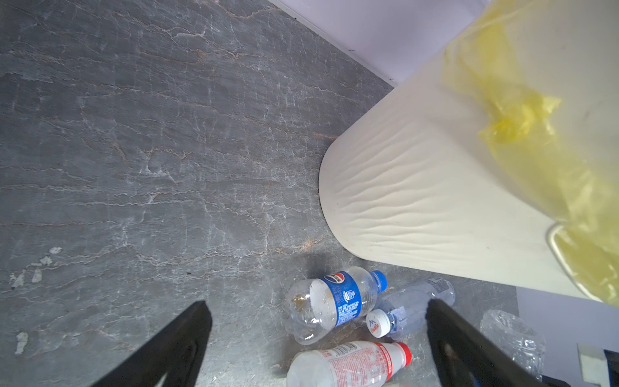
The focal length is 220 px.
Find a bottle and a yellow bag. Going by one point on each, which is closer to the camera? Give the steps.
Bottle: at (325, 301), depth: about 25.1 cm
Yellow bag: at (570, 191), depth: about 10.5 cm
Compare the depths: 10.5 < 25.1
Answer: yellow bag
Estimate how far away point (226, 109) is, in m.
0.297
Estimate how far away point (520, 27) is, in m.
0.125
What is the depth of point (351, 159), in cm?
27.0
